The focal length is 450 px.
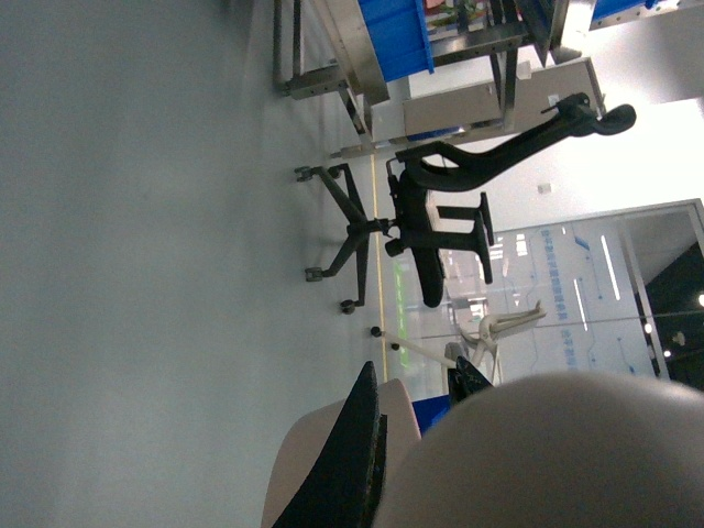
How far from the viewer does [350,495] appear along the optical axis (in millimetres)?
81

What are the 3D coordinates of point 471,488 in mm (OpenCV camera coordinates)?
(16, 32, 66)

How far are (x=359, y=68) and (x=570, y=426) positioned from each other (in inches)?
55.46

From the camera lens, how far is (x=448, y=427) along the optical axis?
0.258 feet

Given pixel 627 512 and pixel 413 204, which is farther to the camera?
pixel 413 204

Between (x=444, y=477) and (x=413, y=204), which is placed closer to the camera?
(x=444, y=477)

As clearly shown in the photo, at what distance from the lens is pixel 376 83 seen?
54.42 inches

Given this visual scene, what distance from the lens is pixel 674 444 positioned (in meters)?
0.06

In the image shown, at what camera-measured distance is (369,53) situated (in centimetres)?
126.0

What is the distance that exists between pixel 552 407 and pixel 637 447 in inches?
0.49

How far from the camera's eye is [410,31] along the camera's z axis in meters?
1.24

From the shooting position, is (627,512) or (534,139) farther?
(534,139)

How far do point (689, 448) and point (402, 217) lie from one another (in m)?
1.65

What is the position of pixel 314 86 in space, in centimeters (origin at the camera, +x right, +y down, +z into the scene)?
(-18.5, -69.2, 161.8)

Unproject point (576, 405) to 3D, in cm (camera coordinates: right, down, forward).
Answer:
(3.4, 2.1, 7.1)

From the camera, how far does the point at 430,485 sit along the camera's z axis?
7.0 cm

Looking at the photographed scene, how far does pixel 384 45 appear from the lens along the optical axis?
1280mm

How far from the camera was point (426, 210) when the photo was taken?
1.64 meters
